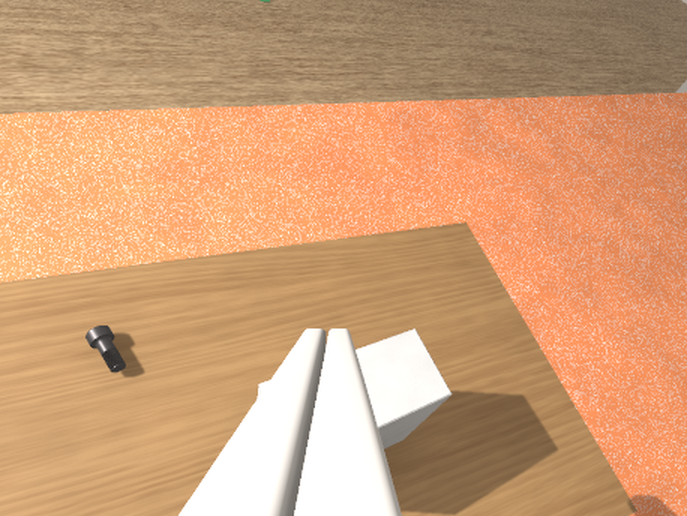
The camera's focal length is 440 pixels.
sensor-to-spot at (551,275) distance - 455 mm
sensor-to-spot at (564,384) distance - 375 mm
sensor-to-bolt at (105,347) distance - 313 mm
